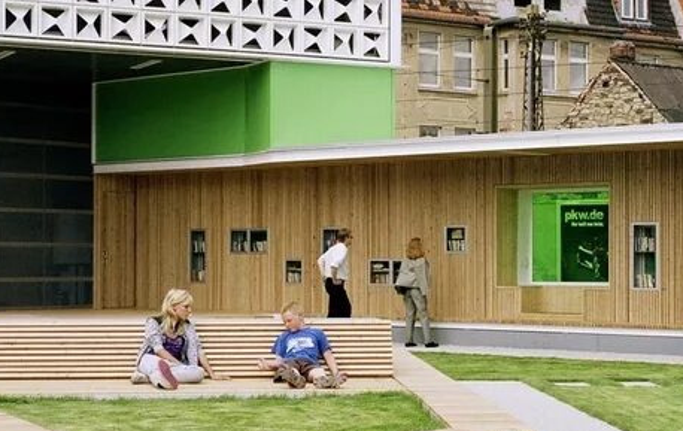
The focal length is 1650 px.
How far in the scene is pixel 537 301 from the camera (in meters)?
26.5

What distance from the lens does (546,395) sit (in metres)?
17.1

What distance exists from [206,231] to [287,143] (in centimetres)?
322

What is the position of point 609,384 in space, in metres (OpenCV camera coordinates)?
(3.00, 1.89, 18.48)

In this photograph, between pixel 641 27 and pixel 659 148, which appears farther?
pixel 641 27

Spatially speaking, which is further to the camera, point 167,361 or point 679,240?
point 679,240

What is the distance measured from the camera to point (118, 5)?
1065 inches

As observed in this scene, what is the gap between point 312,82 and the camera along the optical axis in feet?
95.7

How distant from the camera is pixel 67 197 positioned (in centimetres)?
3298

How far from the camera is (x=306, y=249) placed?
29081 millimetres

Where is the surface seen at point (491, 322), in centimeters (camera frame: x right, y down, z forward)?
(240, 172, 2643)

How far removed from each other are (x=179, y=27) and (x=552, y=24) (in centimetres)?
2525

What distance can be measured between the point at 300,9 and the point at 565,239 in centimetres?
644

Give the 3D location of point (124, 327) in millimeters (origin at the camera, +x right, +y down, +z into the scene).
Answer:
(-2039, 1051, 15610)

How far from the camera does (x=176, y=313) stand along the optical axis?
1467 cm

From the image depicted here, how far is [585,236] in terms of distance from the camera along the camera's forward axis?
25.9 meters

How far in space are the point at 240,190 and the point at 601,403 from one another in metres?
14.9

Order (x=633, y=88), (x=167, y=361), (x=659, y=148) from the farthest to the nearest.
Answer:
(x=633, y=88)
(x=659, y=148)
(x=167, y=361)

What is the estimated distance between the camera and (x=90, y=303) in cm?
3307

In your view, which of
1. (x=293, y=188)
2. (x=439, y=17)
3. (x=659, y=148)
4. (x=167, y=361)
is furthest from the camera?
(x=439, y=17)

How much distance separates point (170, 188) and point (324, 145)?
584cm

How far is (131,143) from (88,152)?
5.04 ft
